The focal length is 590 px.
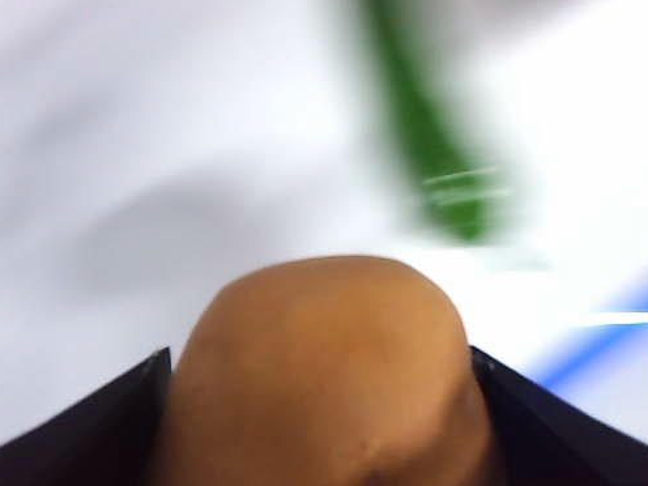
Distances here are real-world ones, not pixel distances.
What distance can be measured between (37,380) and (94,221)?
0.206ft

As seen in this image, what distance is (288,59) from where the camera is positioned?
8.36 inches

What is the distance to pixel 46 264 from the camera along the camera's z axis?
0.211 metres

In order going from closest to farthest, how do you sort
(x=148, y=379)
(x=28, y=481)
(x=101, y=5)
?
1. (x=28, y=481)
2. (x=148, y=379)
3. (x=101, y=5)

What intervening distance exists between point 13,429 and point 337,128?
0.162m

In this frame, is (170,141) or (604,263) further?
(604,263)

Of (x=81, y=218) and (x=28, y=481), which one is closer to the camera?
(x=28, y=481)

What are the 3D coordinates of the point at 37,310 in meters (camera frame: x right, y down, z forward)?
(-0.103, 0.024, 0.213)

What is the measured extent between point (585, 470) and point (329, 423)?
0.037m

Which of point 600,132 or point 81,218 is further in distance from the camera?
point 600,132

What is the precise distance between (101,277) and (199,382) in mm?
129

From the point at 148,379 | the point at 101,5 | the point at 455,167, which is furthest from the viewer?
the point at 455,167

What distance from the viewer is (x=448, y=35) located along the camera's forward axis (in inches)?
8.60

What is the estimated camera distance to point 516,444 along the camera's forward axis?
0.105 meters

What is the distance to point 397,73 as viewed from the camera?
21.8cm

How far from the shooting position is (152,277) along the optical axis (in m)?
0.218

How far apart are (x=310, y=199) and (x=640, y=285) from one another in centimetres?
14.5

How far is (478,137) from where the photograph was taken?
0.229 m

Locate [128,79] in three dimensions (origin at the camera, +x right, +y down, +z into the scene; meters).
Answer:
(-0.068, -0.057, 0.206)

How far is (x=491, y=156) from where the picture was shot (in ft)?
0.759

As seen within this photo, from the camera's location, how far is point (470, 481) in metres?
0.095

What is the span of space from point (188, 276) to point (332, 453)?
14.4 centimetres

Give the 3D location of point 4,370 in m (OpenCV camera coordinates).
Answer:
(-0.116, 0.046, 0.214)
